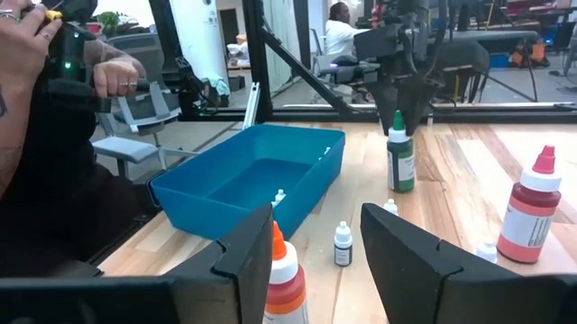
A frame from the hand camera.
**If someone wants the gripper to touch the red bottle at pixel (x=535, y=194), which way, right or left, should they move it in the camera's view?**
Right

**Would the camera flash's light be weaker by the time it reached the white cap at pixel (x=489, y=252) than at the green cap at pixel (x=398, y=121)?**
No

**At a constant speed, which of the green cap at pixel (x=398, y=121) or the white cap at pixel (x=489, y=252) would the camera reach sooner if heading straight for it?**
The white cap

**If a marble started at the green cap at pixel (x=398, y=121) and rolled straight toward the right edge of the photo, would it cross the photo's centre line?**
No

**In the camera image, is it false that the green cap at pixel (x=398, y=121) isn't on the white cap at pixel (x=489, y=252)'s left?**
Yes

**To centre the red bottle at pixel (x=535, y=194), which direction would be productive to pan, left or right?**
Right

